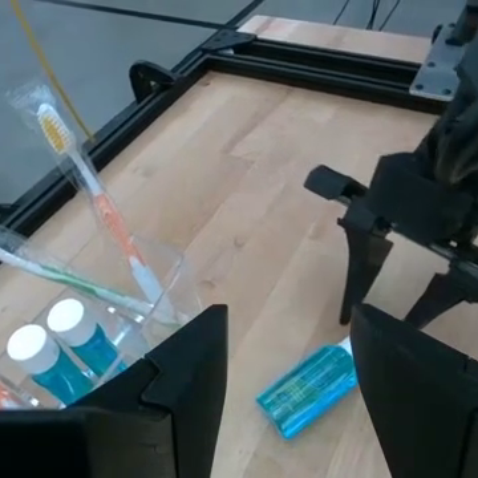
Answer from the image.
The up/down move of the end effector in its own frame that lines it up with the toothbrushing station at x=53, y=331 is 7.6 centimetres down.
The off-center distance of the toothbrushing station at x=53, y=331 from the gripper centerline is 12.2 centimetres left.
